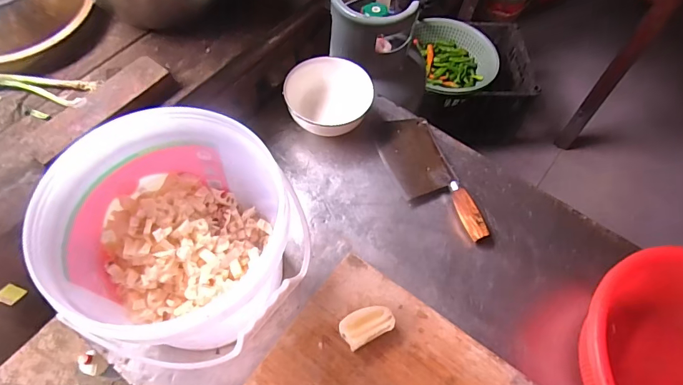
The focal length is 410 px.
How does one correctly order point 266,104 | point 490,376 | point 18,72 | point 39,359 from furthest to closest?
point 39,359 > point 266,104 > point 18,72 > point 490,376

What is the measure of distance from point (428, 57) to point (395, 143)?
31.10 inches

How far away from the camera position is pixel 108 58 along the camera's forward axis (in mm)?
631

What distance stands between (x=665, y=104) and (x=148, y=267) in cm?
185.8

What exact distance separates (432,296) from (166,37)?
56.3cm

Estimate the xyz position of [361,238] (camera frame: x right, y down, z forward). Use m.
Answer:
(0.030, 0.071, 0.636)

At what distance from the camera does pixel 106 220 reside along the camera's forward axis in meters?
0.502

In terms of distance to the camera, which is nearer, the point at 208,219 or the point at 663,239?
the point at 208,219

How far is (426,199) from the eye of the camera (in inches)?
26.58

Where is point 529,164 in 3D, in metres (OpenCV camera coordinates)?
(0.644, -0.095, 1.410)

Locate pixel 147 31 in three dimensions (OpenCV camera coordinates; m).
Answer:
(-0.305, -0.252, 0.645)

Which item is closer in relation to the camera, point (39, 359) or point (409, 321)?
point (409, 321)

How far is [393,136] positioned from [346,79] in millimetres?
127

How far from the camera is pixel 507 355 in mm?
556

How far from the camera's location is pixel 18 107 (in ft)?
1.872

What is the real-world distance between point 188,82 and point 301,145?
208 millimetres

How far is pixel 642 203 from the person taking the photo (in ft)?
4.967

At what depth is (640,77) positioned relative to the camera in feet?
5.201

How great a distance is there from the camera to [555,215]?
26.31 inches

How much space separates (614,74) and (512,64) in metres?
0.319

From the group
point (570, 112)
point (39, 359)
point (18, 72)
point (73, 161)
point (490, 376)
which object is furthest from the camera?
point (570, 112)

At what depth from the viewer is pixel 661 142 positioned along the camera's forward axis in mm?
1592

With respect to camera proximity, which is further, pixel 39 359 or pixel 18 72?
pixel 39 359
